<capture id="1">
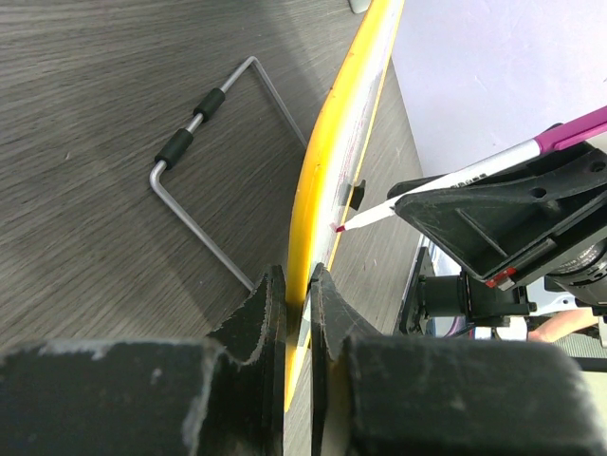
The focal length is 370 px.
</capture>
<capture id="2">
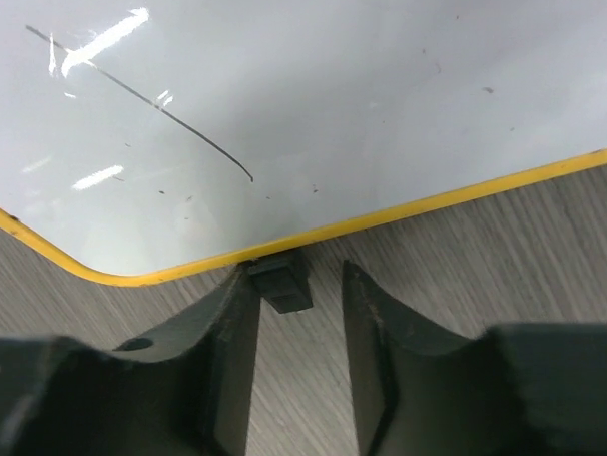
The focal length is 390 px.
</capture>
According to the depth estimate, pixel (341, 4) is 124 mm from the camera.
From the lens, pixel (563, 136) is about 128 mm away.
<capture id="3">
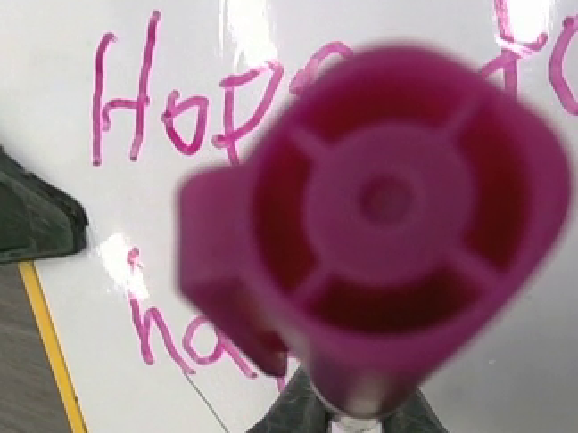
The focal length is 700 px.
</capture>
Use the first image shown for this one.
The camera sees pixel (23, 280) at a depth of 144 mm.
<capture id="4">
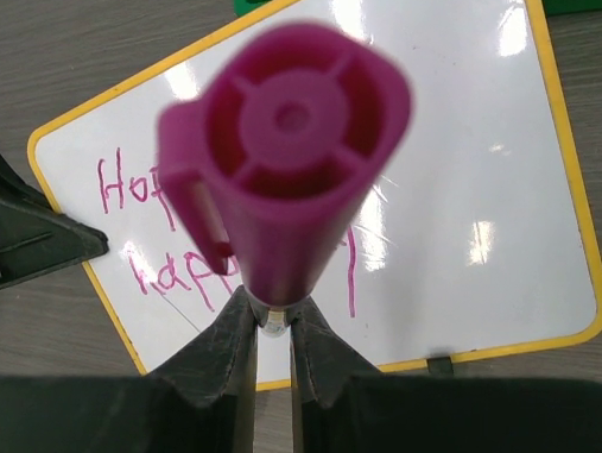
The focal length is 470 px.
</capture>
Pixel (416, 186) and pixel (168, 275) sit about 165 mm from each other.
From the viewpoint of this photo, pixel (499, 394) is 34 mm away.
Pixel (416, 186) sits 237 mm from the camera.
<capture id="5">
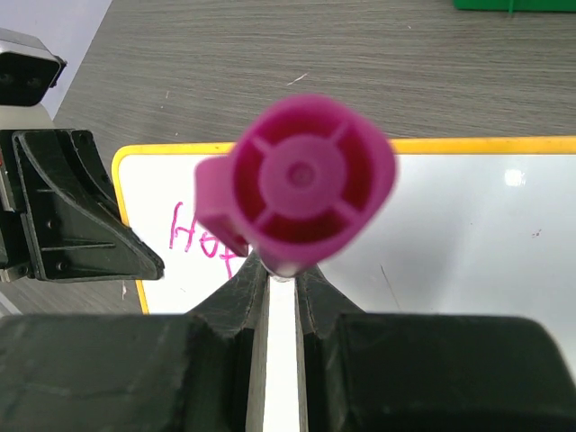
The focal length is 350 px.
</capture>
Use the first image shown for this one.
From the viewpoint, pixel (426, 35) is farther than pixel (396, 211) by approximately 415 mm.
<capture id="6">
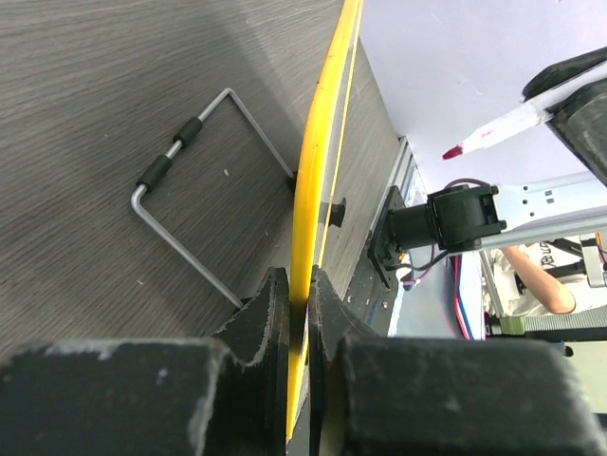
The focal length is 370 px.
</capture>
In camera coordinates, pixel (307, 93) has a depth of 442 mm.
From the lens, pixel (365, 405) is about 32 mm away.
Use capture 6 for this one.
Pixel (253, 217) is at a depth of 306 mm.
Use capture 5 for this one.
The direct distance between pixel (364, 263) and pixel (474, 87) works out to 196 mm.
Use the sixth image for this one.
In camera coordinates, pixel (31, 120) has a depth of 178 mm.
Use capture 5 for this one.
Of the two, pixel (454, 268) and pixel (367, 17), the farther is pixel (367, 17).
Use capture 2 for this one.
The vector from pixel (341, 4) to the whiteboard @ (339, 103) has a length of 30 mm.
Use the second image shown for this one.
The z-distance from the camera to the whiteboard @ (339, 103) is 131 mm.
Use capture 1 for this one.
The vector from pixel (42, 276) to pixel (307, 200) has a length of 128 mm.
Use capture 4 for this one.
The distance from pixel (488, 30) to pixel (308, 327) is 169 mm.
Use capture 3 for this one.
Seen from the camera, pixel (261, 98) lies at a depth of 175 mm.
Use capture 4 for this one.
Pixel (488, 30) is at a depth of 208 mm.
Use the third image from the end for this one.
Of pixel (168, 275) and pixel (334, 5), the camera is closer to pixel (334, 5).
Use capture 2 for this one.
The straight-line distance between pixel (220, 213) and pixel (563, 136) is 122 mm.
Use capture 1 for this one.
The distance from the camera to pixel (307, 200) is 84 mm.
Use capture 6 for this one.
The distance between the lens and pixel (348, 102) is 555 mm.
